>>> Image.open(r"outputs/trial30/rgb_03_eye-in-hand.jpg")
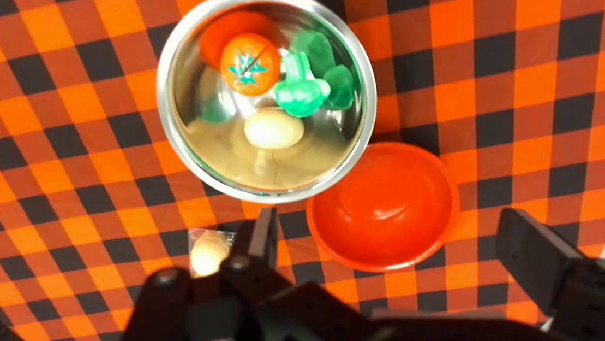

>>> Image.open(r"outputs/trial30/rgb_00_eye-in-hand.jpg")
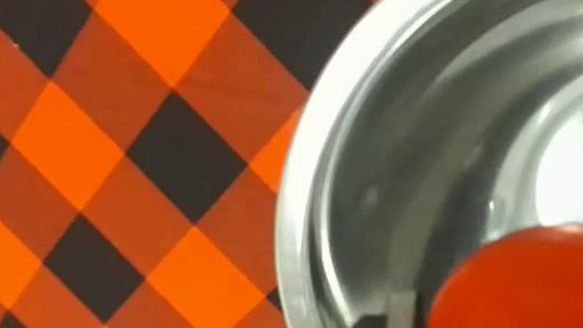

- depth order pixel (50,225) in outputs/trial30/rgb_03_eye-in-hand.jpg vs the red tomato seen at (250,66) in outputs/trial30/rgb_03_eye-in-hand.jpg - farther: pixel (50,225) in outputs/trial30/rgb_03_eye-in-hand.jpg
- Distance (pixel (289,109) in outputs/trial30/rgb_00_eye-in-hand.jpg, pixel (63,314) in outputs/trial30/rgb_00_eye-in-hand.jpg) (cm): 16.9
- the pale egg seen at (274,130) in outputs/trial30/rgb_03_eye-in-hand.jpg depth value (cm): 41.8
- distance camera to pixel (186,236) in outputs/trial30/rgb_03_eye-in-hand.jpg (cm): 52.7
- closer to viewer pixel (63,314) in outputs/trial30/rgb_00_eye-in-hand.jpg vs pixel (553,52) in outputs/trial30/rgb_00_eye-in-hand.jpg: pixel (553,52) in outputs/trial30/rgb_00_eye-in-hand.jpg
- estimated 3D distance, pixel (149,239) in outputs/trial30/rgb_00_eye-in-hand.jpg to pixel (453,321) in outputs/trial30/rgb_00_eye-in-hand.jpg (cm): 23.5
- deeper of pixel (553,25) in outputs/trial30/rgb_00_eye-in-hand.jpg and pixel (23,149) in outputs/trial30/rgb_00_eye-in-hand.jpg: pixel (23,149) in outputs/trial30/rgb_00_eye-in-hand.jpg
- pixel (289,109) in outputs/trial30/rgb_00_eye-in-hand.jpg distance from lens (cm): 30.7
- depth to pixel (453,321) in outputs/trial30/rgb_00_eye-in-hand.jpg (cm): 14.1
